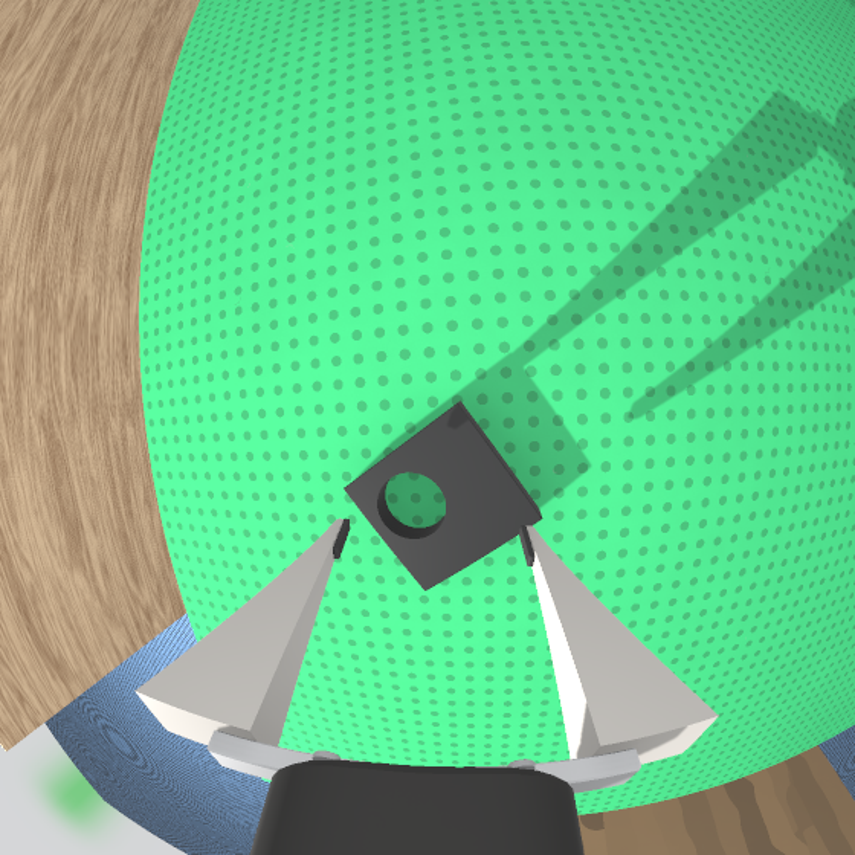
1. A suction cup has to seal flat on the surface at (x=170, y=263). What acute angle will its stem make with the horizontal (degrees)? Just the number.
90
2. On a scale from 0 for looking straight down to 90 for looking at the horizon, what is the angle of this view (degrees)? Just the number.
12
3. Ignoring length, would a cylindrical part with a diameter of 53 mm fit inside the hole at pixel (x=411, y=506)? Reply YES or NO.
NO.
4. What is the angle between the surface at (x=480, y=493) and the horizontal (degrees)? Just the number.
0
